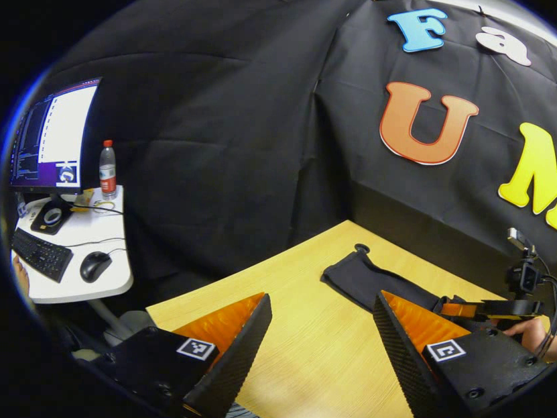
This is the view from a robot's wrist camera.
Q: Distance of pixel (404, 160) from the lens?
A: roughly 0.583 meters
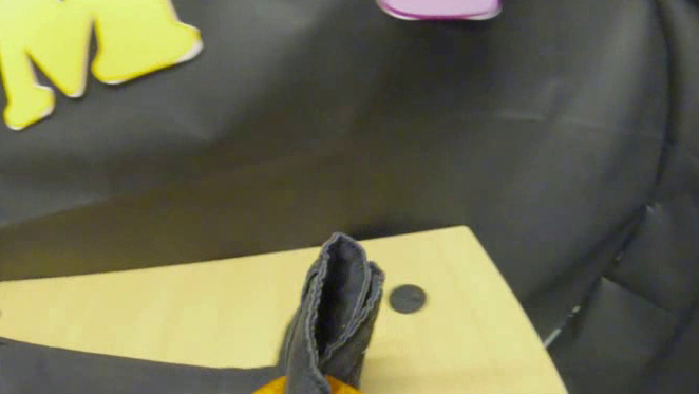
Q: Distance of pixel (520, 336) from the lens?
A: roughly 0.317 meters
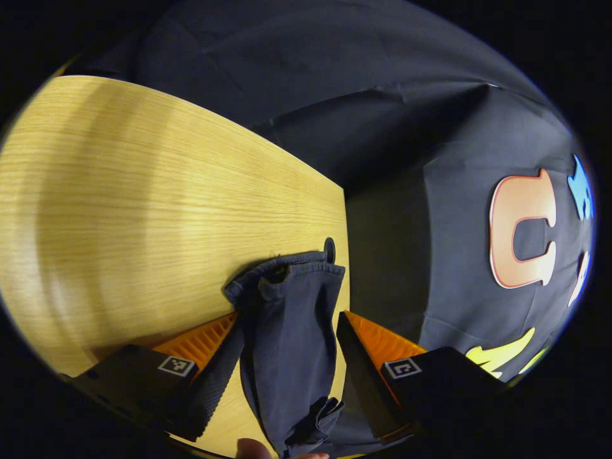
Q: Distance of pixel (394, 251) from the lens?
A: roughly 0.399 meters
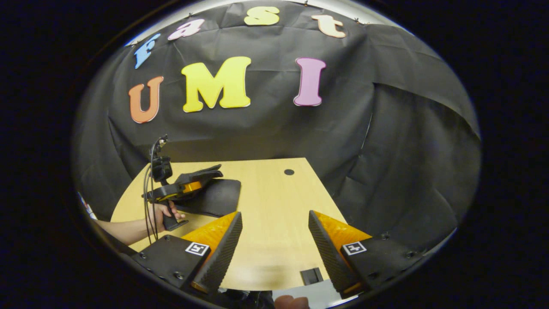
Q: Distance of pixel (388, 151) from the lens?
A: roughly 0.635 meters
